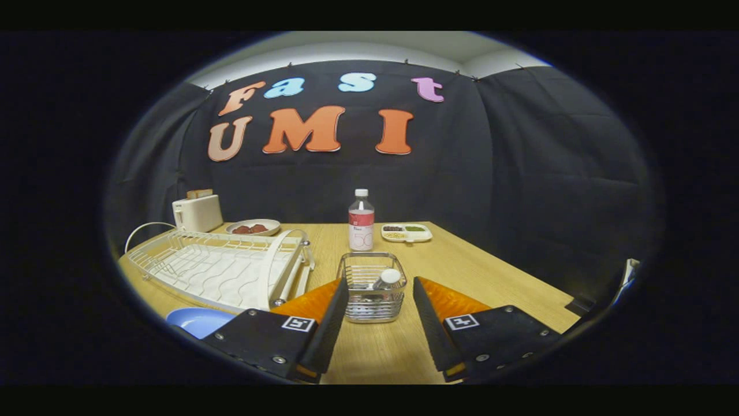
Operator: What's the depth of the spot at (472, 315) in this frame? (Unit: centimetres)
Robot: 7.5 centimetres
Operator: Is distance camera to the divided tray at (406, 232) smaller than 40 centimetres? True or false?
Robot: false
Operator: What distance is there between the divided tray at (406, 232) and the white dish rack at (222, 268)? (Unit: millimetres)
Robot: 526 millimetres
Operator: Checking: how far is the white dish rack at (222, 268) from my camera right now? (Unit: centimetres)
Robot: 30.0 centimetres
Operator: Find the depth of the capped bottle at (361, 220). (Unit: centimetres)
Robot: 43.9 centimetres
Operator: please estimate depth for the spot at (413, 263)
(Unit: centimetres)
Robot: 40.6 centimetres
